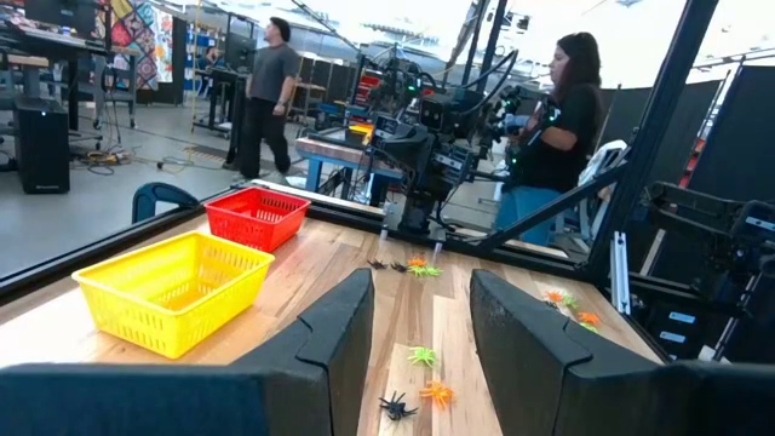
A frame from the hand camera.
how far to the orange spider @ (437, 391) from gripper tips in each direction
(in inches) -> Head 1.4in to the right, 8.9in down and 7.9in forward.
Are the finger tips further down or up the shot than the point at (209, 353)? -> In the shot, the finger tips appear further up.
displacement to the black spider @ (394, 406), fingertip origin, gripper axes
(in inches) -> Approximately 0.3in to the left, 8.5in down and 6.8in forward.
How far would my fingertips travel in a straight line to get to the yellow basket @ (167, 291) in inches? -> I'd put it at 16.2in.
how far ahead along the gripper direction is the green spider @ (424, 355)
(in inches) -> 10.0in.
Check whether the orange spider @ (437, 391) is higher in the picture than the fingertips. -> No.
